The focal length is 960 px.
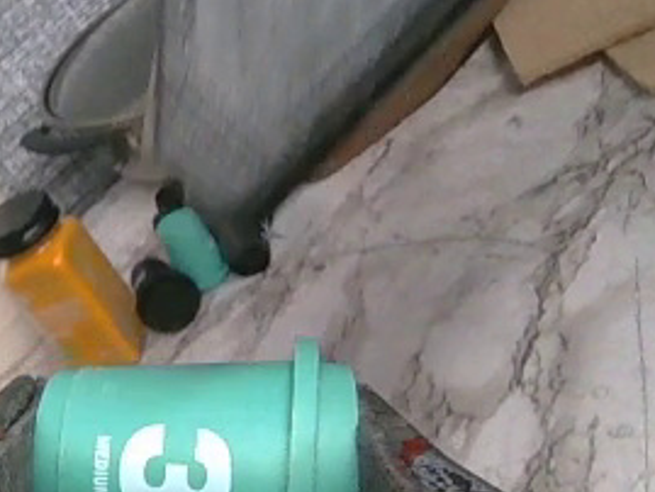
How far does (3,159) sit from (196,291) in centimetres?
28.3

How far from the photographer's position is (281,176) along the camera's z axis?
0.106 metres

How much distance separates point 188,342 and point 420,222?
0.141 m

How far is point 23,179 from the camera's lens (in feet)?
2.411

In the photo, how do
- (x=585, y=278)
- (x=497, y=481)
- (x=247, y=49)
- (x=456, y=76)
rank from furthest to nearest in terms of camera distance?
(x=456, y=76) > (x=585, y=278) > (x=497, y=481) > (x=247, y=49)

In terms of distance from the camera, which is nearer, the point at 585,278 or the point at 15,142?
the point at 585,278

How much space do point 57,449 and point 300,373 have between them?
3.5 cm

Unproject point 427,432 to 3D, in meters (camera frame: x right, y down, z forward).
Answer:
(0.041, 0.078, 0.404)

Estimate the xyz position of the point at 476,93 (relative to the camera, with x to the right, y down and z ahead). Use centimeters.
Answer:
(8.7, -9.1, 59.0)

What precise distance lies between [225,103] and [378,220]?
0.430 meters

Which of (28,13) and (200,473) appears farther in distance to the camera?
(28,13)

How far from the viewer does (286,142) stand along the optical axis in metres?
0.105

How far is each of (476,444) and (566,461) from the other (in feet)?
0.122

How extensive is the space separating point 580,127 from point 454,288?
4.82 inches

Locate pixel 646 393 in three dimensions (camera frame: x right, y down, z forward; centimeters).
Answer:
(11.9, 5.6, 37.5)

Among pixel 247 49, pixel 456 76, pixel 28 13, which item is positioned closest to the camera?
pixel 247 49

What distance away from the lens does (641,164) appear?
0.479 metres

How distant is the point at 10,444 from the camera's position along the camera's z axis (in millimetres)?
109

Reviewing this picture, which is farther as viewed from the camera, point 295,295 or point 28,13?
point 28,13

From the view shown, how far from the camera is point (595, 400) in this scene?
38.3 cm

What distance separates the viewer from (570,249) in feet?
1.488

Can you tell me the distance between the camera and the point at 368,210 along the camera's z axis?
0.544 metres

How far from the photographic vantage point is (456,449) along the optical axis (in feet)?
1.278
